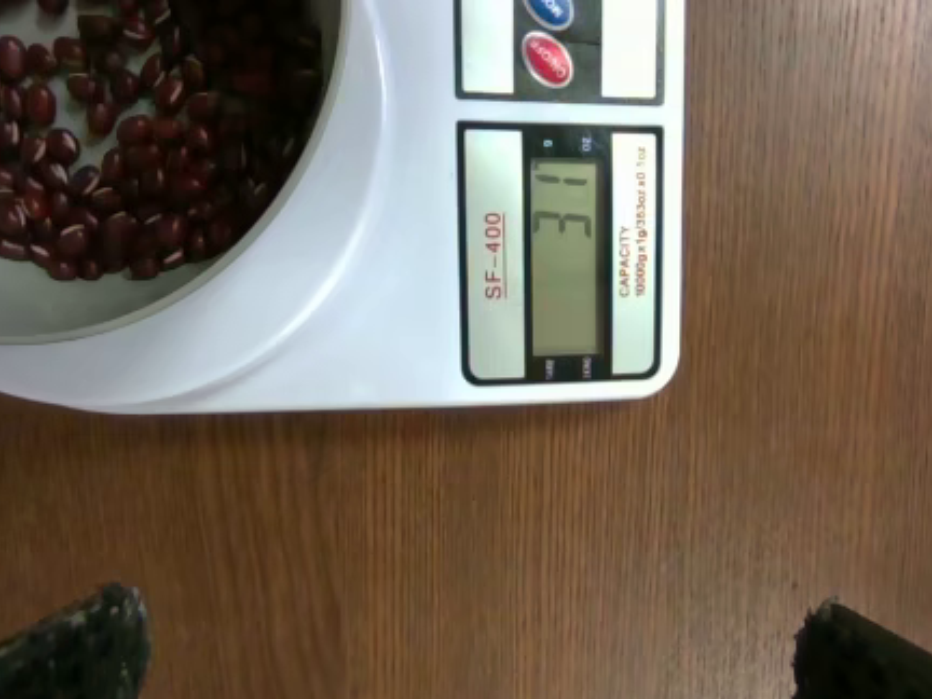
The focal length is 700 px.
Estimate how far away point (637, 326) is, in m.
0.195
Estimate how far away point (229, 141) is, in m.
0.153
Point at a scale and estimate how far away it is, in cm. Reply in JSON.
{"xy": [451, 279], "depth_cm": 18.5}
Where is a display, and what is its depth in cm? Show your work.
Position in the image: (566, 313)
Edge pixels: (563, 160), (568, 354)
Size in pixels = √((568 − 563)² + (354 − 160)²) = 194 px
Real size ≈ 5.2 cm
Depth = focal length × real size ÷ size in pixels = 700 × 5.2 ÷ 194 = 18.8 cm
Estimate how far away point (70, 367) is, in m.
0.167
